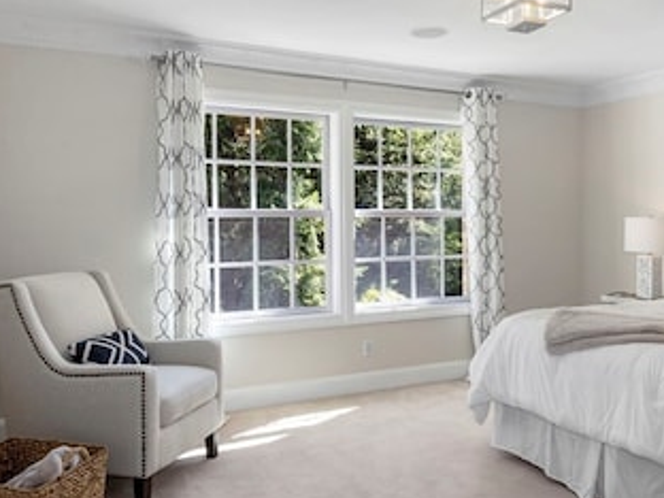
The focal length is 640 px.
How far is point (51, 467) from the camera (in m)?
2.479
